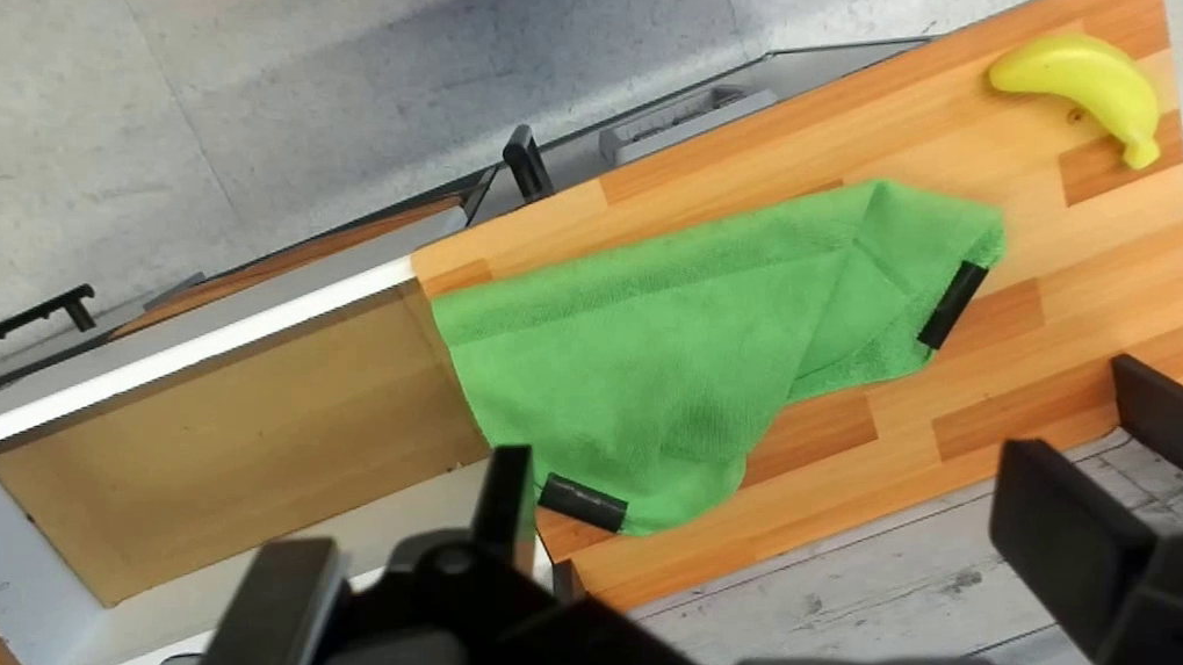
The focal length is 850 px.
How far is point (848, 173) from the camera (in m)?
0.42
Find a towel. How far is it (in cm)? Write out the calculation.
Pixel: (672, 342)
Opposite edges: (482, 432), (939, 307)
Span in pixels = √((939 − 482)² + (432 − 307)²) = 474 px
True span ≈ 24.3 cm
Depth = focal length × true span ÷ span in pixels = 850 × 24.3 ÷ 474 = 43.6 cm
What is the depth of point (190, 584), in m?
0.59
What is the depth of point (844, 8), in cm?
91.1
